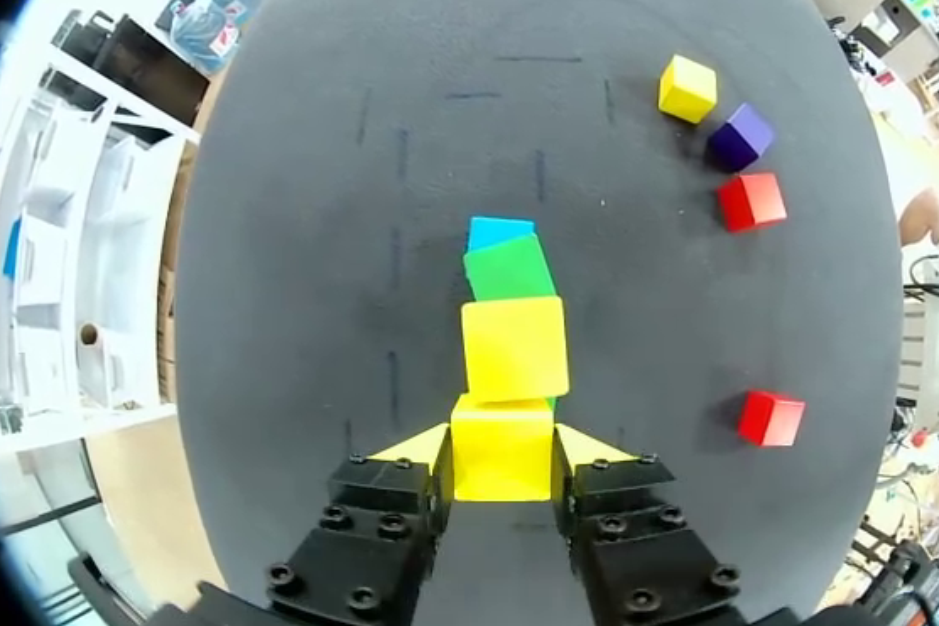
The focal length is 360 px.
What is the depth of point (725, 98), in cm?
19.6
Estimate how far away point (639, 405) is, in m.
0.187
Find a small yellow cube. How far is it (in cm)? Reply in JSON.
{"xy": [502, 439], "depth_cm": 9.8}
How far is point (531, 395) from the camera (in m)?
0.104
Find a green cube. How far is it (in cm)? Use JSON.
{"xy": [505, 270], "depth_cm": 13.6}
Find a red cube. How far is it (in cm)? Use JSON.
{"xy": [772, 414], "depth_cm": 15.3}
